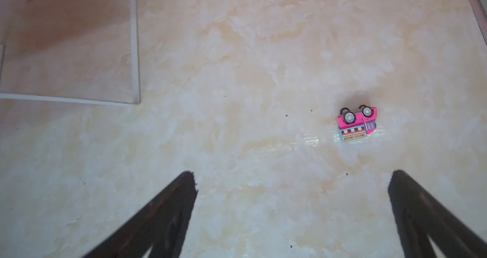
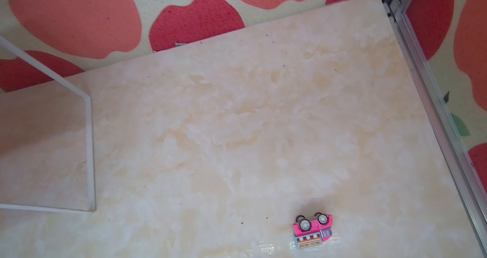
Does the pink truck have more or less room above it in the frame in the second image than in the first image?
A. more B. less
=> A. more
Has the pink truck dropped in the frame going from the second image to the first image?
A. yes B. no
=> B. no
